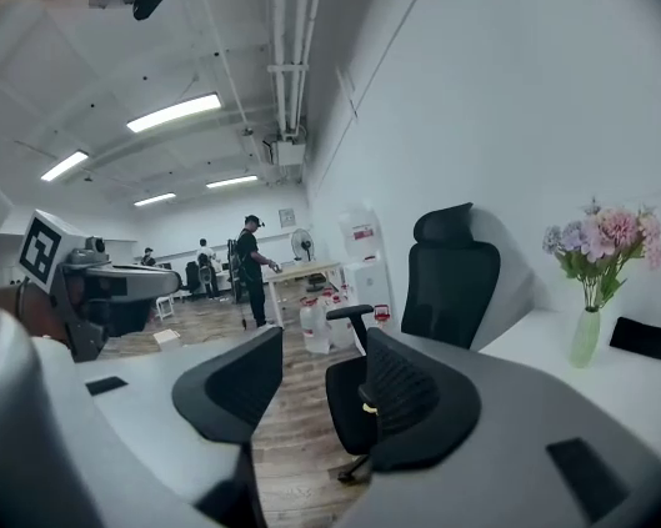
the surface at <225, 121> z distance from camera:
2.29 m.
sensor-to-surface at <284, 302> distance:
3.66 m.
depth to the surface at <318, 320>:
1.89 m.
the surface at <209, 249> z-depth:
4.28 m.
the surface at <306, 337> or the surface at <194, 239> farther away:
The surface at <194, 239>.
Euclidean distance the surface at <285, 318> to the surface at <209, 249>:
3.03 m.
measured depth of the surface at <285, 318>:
2.87 m.
